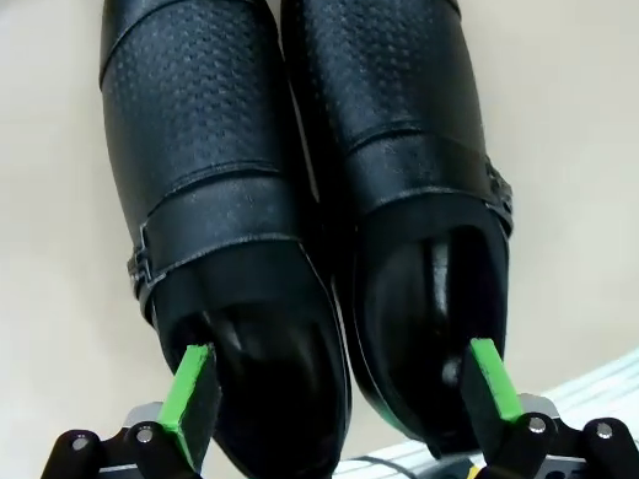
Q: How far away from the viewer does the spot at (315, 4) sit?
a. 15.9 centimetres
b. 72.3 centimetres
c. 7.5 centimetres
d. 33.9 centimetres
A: a. 15.9 centimetres
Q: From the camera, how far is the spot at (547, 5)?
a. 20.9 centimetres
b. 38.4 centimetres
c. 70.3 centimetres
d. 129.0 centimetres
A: a. 20.9 centimetres
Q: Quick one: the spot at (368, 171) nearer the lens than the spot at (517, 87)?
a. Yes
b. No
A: a. Yes
